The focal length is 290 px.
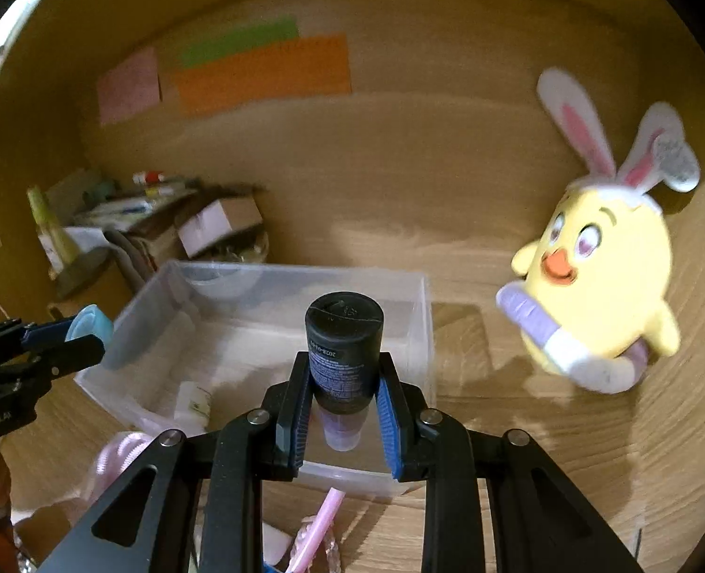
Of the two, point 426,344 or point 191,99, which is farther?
point 191,99

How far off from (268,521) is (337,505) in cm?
6.3

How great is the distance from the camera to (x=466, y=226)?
0.295 meters

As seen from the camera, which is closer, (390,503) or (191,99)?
(390,503)

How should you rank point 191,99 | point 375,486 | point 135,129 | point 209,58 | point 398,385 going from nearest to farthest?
point 398,385 < point 375,486 < point 209,58 < point 191,99 < point 135,129

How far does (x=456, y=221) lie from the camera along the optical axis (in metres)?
0.294

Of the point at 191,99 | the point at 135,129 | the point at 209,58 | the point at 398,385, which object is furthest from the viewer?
the point at 135,129

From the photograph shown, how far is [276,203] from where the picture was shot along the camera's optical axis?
1.054 feet

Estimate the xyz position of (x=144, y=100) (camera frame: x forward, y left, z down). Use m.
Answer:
(0.247, 0.268, -0.246)

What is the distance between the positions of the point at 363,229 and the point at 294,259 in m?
0.101

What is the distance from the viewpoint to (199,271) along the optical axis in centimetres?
26.1

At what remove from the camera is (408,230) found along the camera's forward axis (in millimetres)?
313

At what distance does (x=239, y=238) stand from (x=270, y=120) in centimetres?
13.6

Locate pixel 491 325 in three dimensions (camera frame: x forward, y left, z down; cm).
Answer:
(28.2, -14.7, 4.0)

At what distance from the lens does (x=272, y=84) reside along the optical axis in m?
0.234

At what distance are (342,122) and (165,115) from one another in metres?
0.229

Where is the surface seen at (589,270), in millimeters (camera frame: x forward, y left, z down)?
(159, -172, -13)

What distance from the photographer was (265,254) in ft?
1.009

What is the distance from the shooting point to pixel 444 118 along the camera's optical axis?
231 mm

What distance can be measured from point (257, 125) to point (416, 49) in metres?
0.181

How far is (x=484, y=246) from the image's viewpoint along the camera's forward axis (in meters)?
0.305

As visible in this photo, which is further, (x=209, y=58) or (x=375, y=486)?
(x=209, y=58)

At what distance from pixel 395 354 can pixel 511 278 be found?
0.182 meters
